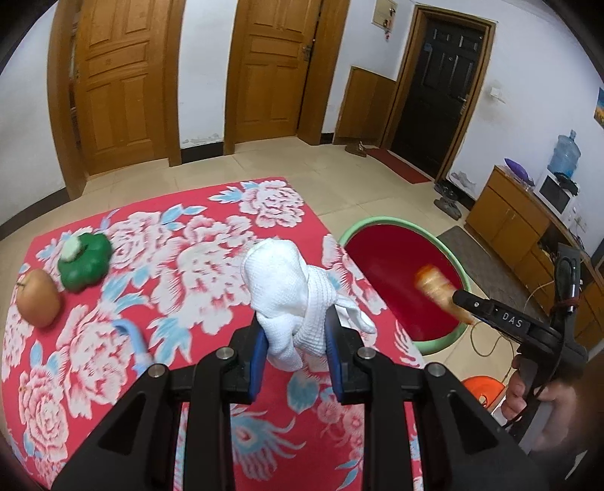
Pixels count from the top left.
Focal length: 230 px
If you stretched a string from point <107, 315> straight to point <208, 416>, how long would it be?
(1) 0.235 m (2) 0.433 m
Answer:
(1) 0.235 m
Looking at this photo, what's the depth of point <206, 224>?
(1) 0.146 m (2) 0.310 m
Answer:
(2) 0.310 m
I need to know which is nearer the camera, point <338, 156> or point <496, 207>.
(1) point <496, 207> (2) point <338, 156>
Answer:
(1) point <496, 207>
farther from camera: point <107, 315> than point <371, 380>?
(1) No (2) Yes
Answer:
(2) Yes
ok so point <394, 198> and point <208, 416>, which one is further away from the camera in this shot
(1) point <394, 198> (2) point <208, 416>
Answer:
(1) point <394, 198>
Straight-line distance, point <338, 156> to point <496, 207>?
(1) 0.389 m (2) 0.757 m (3) 1.476 m (4) 0.199 m
Answer:
(3) 1.476 m
